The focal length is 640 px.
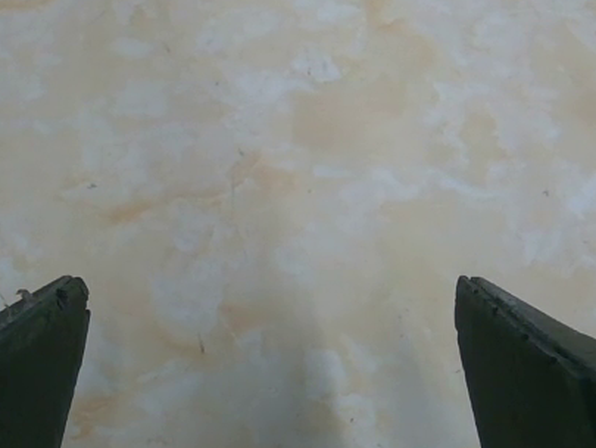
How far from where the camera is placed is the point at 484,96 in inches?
10.35

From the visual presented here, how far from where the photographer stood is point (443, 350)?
208 millimetres

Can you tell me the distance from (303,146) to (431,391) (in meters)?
0.102

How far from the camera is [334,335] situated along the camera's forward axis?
21.0cm

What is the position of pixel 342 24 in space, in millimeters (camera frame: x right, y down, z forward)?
(19, -89, 282)

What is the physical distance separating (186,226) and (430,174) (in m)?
0.093

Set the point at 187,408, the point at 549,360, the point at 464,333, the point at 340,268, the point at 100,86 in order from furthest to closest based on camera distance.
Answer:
1. the point at 100,86
2. the point at 340,268
3. the point at 187,408
4. the point at 464,333
5. the point at 549,360

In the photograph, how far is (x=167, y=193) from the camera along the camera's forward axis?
235 mm

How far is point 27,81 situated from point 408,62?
16.2 cm

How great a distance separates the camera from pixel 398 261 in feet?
0.734

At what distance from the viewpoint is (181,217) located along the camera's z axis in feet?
0.757

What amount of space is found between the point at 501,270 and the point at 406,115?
73mm

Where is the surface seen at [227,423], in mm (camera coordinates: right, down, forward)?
(-22, 61, 195)

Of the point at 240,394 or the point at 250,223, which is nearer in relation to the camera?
the point at 240,394

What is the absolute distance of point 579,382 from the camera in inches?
3.63

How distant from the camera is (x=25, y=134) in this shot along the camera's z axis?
0.248m

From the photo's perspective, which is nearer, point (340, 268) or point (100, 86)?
point (340, 268)

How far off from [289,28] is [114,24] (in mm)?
79

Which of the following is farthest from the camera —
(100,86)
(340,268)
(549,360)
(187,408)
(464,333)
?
(100,86)

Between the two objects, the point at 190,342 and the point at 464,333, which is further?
the point at 190,342

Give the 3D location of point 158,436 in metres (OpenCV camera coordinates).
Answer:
(-0.043, 0.065, 0.192)

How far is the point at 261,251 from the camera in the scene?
225 mm

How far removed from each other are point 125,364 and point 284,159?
0.314 feet
